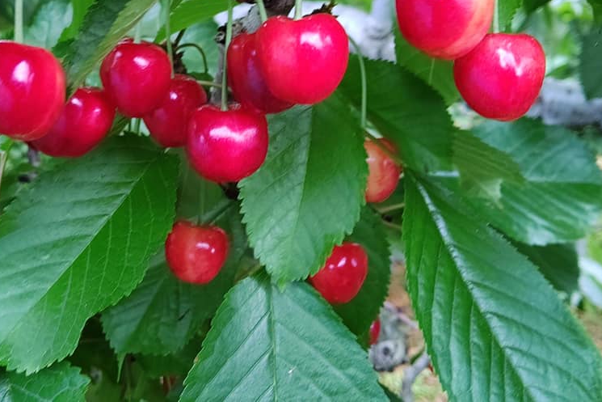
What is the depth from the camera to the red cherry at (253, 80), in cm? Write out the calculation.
Opposite edges: (235, 36), (276, 113)
Actual size across the view ≈ 2.5 cm
Apparent size = √((276 - 235)² + (113 - 36)²) = 87 px
Focal length ≈ 1060 px
Distance = focal length × actual size / apparent size = 1060 × 2.5 / 87 = 30.5 cm
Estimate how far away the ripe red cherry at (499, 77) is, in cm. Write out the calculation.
Opposite edges: (453, 74), (545, 74)
Actual size across the view ≈ 2.5 cm
Apparent size = 545 - 453 = 92 px
Distance = focal length × actual size / apparent size = 1060 × 2.5 / 92 = 28.8 cm
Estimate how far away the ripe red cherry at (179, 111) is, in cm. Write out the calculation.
Opposite edges: (199, 83), (156, 142)
Actual size across the view ≈ 2.2 cm
Apparent size = √((199 - 156)² + (142 - 83)²) = 73 px
Distance = focal length × actual size / apparent size = 1060 × 2.2 / 73 = 31.9 cm
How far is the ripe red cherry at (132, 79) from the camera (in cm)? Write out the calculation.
Opposite edges: (135, 41), (135, 117)
Actual size across the view ≈ 2.2 cm
Apparent size = 117 - 41 = 76 px
Distance = focal length × actual size / apparent size = 1060 × 2.2 / 76 = 30.7 cm
